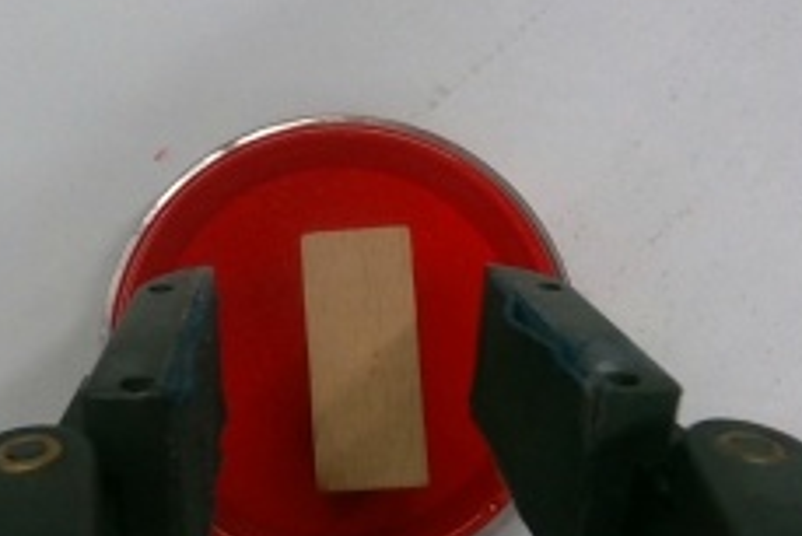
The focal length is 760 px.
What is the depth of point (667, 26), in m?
0.141
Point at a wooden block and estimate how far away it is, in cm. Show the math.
Location: (355, 260)
Endpoints: (353, 229), (373, 488)
Size in pixels = √((373 − 353)² + (488 − 229)²) = 260 px
Real size ≈ 3.5 cm
Distance from the camera = focal length × real size ÷ size in pixels = 760 × 3.5 ÷ 260 = 10.2 cm
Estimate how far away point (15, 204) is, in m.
0.147
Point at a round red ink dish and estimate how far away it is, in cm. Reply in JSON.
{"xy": [316, 176], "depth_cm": 13.1}
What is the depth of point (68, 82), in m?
0.148
